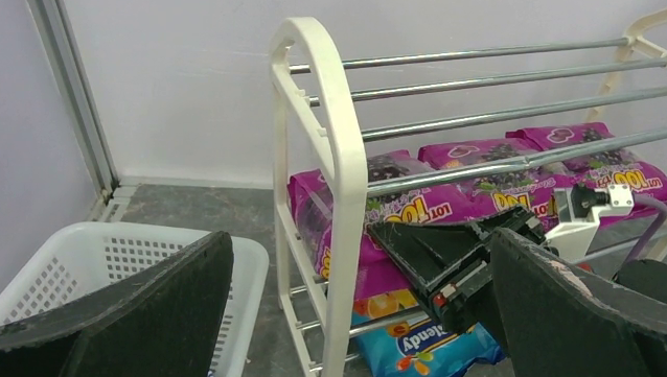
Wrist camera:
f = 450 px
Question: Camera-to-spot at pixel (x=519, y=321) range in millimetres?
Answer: 118

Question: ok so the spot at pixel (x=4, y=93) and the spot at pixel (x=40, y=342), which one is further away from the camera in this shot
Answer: spot at pixel (x=4, y=93)

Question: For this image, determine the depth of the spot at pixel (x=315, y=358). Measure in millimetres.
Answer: 570

